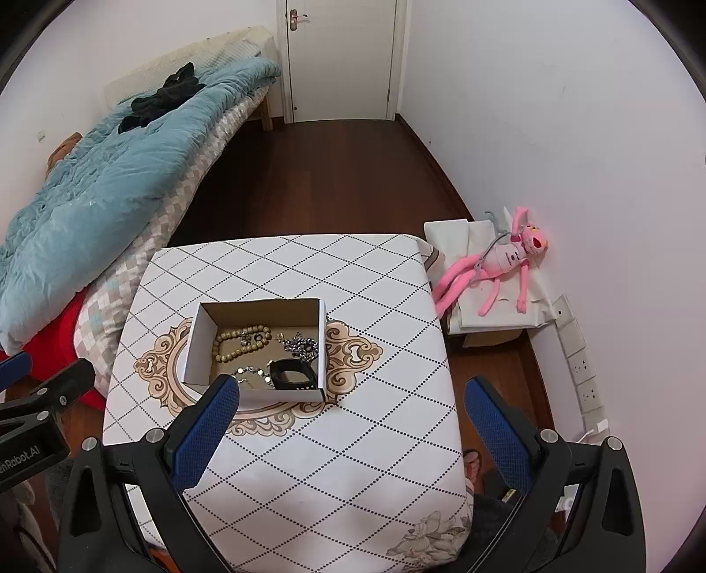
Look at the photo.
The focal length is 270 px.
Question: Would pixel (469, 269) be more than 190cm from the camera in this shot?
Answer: No.

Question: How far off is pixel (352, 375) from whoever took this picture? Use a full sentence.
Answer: Pixel (352, 375) lies at roughly 0.367m from the camera.

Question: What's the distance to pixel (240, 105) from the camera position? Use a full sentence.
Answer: Pixel (240, 105) lies at roughly 1.049m from the camera.

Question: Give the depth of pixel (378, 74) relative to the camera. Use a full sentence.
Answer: Pixel (378, 74) sits 1.590m from the camera.

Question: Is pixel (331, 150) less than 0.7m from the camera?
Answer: No.

